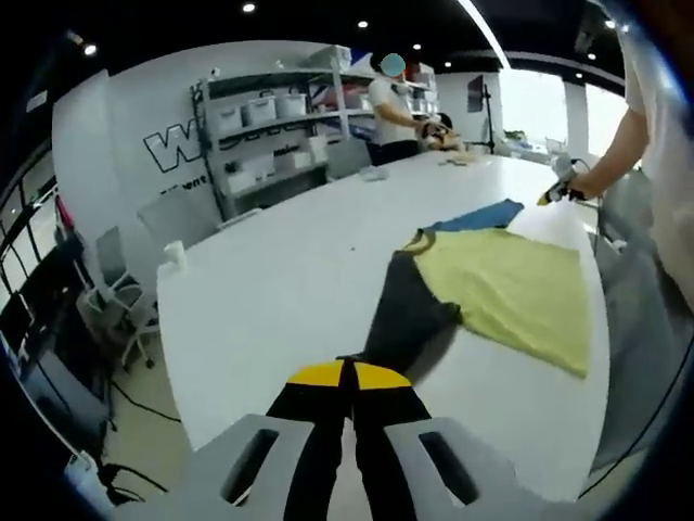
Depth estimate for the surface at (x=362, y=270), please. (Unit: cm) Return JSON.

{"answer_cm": 46.1}

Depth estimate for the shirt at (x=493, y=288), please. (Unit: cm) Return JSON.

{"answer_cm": 34.1}

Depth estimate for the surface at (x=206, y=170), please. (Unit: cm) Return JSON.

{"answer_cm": 194.4}

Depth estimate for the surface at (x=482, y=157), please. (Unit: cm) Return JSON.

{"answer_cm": 149.2}

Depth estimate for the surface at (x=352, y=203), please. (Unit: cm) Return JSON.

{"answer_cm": 82.1}

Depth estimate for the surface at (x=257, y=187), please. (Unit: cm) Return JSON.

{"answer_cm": 189.7}

